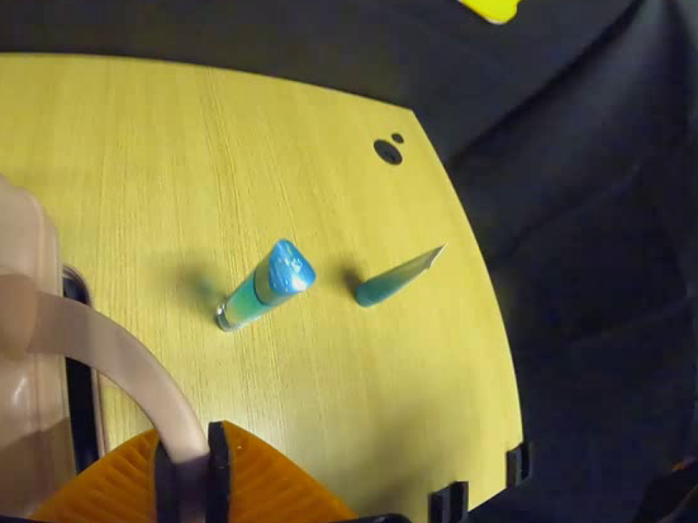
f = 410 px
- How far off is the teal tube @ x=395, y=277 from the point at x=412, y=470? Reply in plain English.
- Estimated: 259mm.
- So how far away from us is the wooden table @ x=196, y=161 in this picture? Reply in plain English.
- Maybe 429mm.
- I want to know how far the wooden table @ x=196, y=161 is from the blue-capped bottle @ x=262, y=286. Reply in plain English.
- I get 236mm.
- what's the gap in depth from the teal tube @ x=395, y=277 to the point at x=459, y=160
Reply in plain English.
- 498mm behind.
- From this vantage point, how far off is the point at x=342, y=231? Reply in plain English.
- Maybe 510mm.
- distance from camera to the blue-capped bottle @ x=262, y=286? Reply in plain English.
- The camera is 285mm from the blue-capped bottle @ x=262, y=286.
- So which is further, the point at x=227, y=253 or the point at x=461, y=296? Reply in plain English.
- It would be the point at x=461, y=296.
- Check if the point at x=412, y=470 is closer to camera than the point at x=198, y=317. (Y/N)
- N
